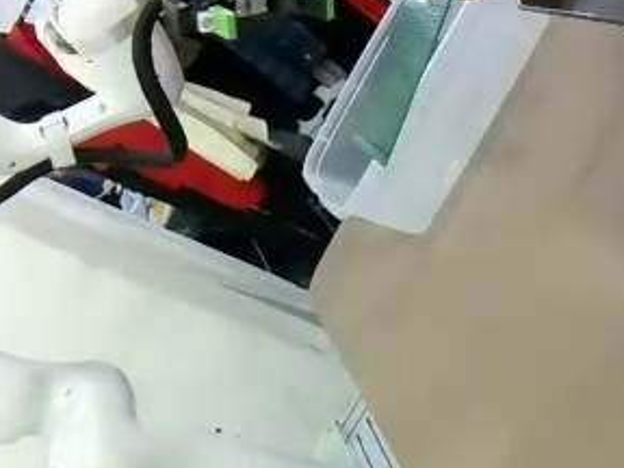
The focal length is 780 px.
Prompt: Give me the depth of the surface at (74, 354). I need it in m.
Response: Around 1.99 m.

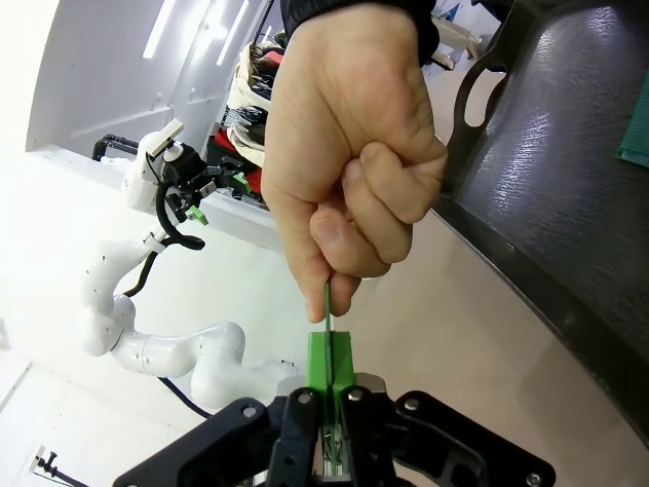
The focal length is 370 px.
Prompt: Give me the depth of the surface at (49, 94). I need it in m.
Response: Around 1.66 m.

